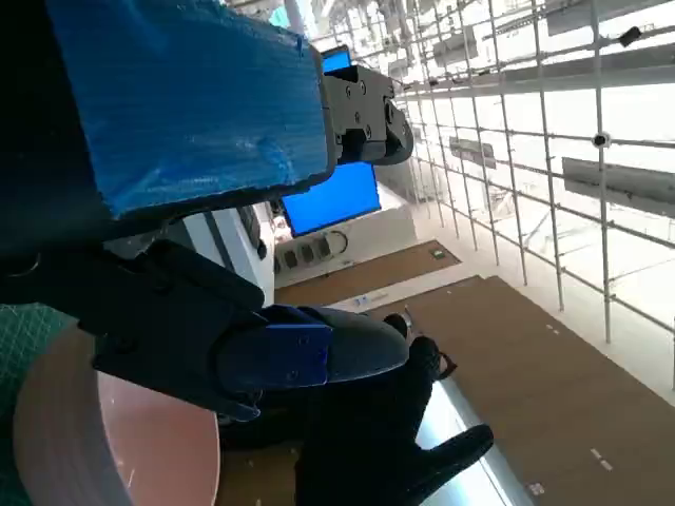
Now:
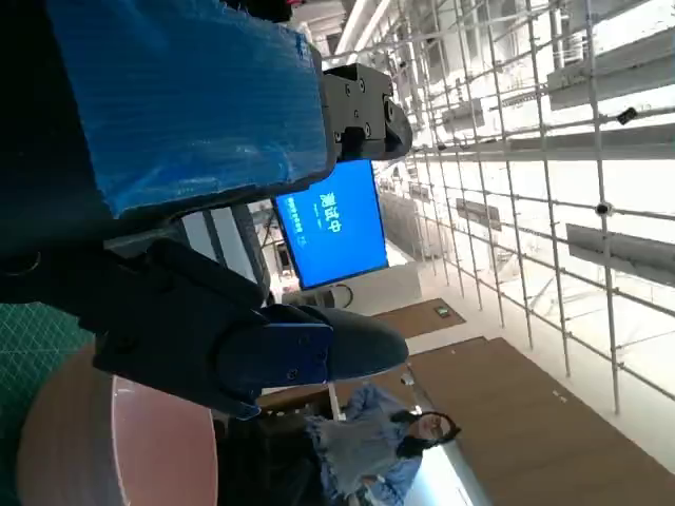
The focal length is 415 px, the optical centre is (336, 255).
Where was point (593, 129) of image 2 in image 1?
[592, 53]
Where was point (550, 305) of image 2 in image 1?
[544, 241]
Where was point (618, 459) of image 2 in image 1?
[607, 384]
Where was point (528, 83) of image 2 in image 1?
[525, 7]
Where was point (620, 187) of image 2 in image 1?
[619, 116]
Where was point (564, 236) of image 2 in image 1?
[560, 171]
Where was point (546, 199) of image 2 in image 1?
[542, 133]
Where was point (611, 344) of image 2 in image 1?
[604, 276]
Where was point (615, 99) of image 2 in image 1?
[617, 19]
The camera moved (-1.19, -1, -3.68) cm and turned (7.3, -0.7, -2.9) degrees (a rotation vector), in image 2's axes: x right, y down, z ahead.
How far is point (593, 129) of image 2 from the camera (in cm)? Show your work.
Same point in image 1: (592, 53)
Lens distortion: small
Corrected for the turn = (592, 53) rotated by (-7.3, 0.7, 2.9) degrees = (594, 126)
Shift in y = 126 − 129 = -3 px, too small to triangulate
Depth by eye ≈ 282.2 cm
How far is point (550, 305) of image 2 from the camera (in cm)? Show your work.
Same point in image 1: (544, 241)
Lens distortion: small
Corrected for the turn = (544, 241) rotated by (-7.3, 0.7, 2.9) degrees = (551, 305)
Shift in x = 551 − 550 = 1 px, too small to triangulate
Depth by eye ≈ 388.7 cm
